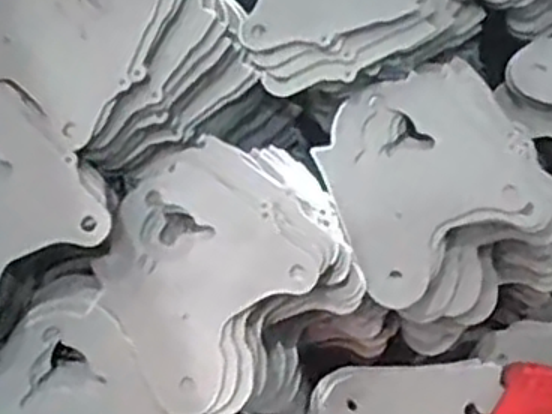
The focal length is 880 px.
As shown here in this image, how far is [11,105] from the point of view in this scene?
61.4 centimetres

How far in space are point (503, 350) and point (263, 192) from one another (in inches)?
10.13

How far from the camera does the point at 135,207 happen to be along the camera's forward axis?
0.63 metres

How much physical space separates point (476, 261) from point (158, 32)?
28.0 centimetres

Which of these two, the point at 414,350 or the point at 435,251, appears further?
the point at 414,350

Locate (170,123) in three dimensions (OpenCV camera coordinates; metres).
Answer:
(-0.074, -0.058, 0.628)

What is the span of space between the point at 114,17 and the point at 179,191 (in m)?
0.13

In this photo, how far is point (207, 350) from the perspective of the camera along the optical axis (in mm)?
582

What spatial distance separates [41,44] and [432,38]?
10.87 inches

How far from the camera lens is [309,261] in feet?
1.89

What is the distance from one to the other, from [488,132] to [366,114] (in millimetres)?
89

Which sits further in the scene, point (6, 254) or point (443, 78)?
point (443, 78)

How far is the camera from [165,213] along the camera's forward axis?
621 mm

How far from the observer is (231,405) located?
1.865 feet

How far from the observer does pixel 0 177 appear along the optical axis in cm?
60.1

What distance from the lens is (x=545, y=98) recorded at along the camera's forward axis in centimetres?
65.4

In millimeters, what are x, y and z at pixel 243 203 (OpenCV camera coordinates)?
(-22, -3, 605)

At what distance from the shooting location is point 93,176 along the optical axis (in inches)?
23.56

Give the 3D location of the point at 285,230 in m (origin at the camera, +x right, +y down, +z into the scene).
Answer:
(0.007, 0.015, 0.581)

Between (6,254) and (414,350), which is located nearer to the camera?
(6,254)

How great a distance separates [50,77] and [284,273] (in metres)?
0.21
